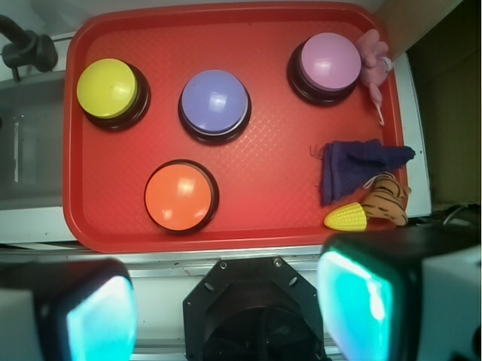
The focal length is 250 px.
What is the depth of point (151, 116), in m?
0.299
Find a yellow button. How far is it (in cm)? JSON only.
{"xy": [108, 83], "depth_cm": 26.7}
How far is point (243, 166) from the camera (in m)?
0.297
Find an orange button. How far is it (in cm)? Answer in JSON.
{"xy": [181, 189], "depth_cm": 26.1}
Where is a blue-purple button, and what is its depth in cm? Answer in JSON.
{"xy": [215, 109], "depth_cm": 26.6}
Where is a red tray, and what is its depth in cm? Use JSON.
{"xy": [266, 173], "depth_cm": 29.7}
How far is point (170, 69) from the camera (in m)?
0.305
